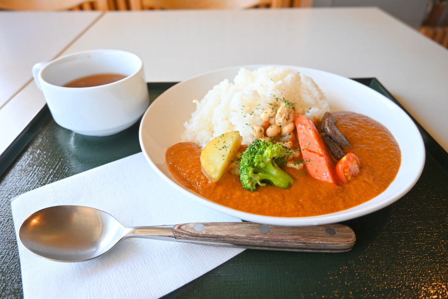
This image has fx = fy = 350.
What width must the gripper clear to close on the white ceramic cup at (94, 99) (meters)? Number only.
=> 0.096
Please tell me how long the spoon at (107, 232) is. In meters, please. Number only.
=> 0.209
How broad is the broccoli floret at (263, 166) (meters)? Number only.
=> 0.038
